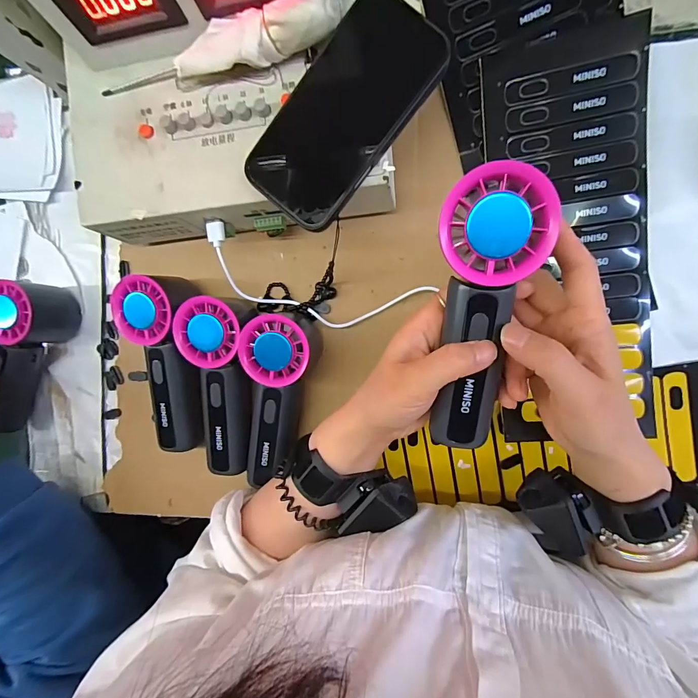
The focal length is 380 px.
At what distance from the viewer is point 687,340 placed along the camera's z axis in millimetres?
290

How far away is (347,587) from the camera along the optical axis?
211 millimetres

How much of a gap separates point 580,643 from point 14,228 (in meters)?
0.579

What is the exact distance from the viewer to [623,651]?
18.8 centimetres

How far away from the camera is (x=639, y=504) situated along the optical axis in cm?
21.4

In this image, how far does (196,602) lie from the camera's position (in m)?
0.253

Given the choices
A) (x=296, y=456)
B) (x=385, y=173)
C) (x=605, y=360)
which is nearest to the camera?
(x=605, y=360)

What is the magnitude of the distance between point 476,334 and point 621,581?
21.0 centimetres

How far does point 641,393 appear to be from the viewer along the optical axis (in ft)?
0.942

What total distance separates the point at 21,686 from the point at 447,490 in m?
0.384

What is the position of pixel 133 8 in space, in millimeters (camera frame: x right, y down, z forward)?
(-144, -229, 283)

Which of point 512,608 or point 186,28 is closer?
point 512,608

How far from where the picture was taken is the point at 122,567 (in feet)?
1.354

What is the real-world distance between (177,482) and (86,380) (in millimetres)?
137

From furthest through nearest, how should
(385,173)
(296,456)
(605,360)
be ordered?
(385,173)
(296,456)
(605,360)

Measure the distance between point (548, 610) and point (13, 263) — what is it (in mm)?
556

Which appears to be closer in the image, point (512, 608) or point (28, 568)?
point (512, 608)

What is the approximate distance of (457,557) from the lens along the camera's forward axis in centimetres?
23.5

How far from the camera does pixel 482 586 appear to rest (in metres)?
0.220

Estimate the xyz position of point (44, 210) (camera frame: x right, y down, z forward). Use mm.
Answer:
(-303, -137, 414)

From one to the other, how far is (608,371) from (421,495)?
0.197m

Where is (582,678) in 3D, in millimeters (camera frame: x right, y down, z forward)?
(117, 165, 175)

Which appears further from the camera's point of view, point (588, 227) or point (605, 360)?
point (588, 227)
